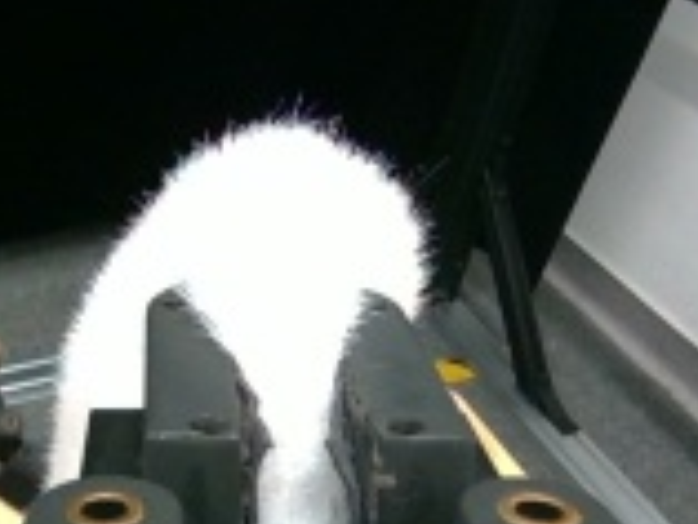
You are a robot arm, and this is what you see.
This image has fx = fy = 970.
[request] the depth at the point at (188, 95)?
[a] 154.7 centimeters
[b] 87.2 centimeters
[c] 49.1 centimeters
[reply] [a]
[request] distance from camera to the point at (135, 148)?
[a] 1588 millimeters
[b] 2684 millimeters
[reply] [a]
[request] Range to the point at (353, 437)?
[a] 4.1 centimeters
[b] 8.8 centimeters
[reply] [b]
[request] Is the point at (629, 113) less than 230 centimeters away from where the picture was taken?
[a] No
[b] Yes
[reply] [b]
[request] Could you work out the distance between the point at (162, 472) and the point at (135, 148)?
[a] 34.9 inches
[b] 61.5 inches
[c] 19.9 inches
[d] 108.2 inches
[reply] [b]
